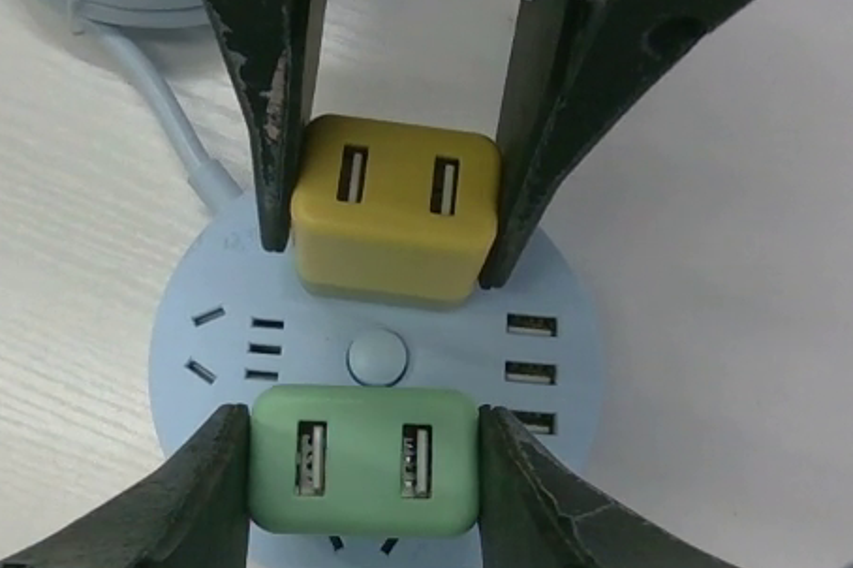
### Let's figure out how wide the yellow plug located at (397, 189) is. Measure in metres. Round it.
about 0.04 m

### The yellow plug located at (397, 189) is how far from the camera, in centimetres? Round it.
about 16 cm

